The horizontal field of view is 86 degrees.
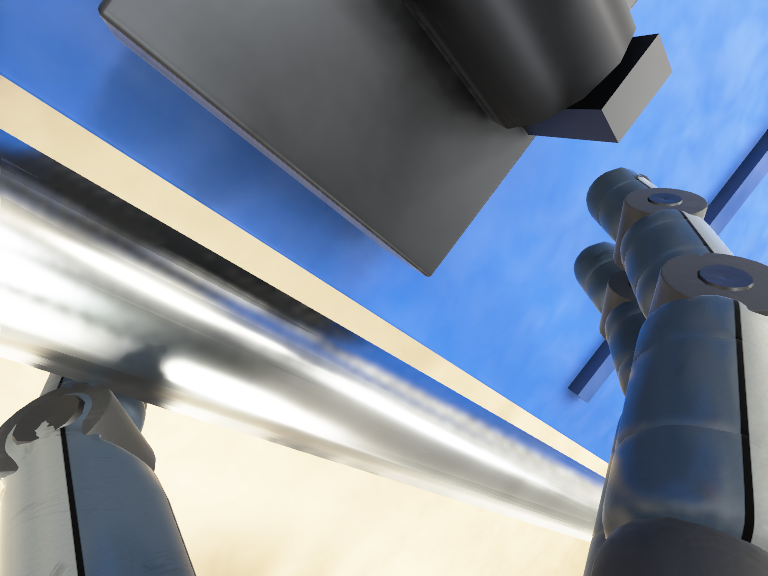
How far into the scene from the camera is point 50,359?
2.86 inches

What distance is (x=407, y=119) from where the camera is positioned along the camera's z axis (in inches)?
5.98

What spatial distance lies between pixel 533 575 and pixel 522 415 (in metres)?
1.464

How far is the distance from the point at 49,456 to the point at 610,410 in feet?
1.630

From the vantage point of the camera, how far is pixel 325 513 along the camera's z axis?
155.8 cm

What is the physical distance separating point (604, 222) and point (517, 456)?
0.091 meters

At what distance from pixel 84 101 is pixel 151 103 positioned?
23 mm

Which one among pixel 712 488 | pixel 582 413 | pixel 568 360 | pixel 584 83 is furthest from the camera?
pixel 582 413

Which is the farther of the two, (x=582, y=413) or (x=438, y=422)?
(x=582, y=413)

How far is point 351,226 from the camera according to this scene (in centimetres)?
23.2

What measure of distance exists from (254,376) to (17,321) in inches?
1.59

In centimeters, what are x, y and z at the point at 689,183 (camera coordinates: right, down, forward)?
(26.5, -9.1, 36.0)

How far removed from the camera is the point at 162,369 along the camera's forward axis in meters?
0.079

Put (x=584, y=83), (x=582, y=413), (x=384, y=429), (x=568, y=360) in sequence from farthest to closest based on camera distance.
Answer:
1. (x=582, y=413)
2. (x=568, y=360)
3. (x=584, y=83)
4. (x=384, y=429)

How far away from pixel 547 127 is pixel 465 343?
0.584ft

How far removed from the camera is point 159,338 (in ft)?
0.252

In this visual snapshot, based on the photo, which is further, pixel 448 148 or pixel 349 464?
pixel 448 148

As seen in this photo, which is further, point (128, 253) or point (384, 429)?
point (384, 429)

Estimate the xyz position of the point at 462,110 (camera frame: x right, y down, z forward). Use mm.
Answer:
(30, -69, 161)

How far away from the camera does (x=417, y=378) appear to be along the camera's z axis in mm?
123

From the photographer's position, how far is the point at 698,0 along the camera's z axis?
11.23 inches

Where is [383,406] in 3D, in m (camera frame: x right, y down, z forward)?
(0.000, 0.032, 0.110)

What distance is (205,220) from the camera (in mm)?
993
